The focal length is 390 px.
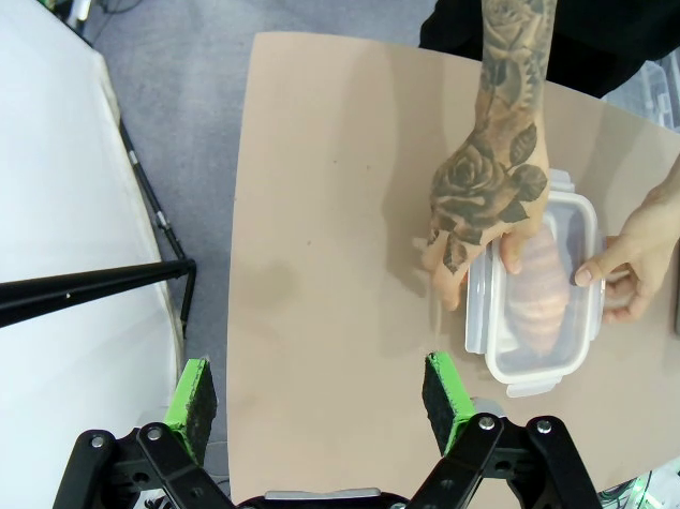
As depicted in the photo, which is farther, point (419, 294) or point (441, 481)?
point (419, 294)

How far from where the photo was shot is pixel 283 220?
0.38 m

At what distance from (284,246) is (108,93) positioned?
1.33 meters

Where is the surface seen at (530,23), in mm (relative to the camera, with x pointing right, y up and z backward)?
(139, 169, -224)

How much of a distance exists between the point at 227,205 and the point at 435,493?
133.4 cm

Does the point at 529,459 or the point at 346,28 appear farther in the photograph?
the point at 346,28

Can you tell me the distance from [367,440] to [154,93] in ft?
4.63

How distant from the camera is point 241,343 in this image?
1.239ft

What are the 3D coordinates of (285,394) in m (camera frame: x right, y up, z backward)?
(-0.056, -0.146, -0.384)

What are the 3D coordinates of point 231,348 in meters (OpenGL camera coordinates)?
(-0.110, -0.095, -0.376)

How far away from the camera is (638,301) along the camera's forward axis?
31.9 centimetres

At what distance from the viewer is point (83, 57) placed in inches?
43.73

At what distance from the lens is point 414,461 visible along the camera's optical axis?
402mm

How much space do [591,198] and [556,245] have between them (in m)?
0.13

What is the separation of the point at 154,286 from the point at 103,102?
729mm

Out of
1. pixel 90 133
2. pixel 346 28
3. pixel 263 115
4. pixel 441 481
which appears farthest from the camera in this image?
pixel 346 28

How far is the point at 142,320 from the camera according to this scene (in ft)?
3.24

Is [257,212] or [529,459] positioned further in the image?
[257,212]

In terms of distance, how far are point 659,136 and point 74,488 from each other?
2.357 feet

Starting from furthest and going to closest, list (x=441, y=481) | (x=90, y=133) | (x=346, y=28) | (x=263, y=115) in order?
(x=346, y=28) > (x=90, y=133) > (x=263, y=115) > (x=441, y=481)

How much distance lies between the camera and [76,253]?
0.78 m

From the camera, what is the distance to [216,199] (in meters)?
1.31

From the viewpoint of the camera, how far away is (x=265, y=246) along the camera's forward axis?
0.38 metres
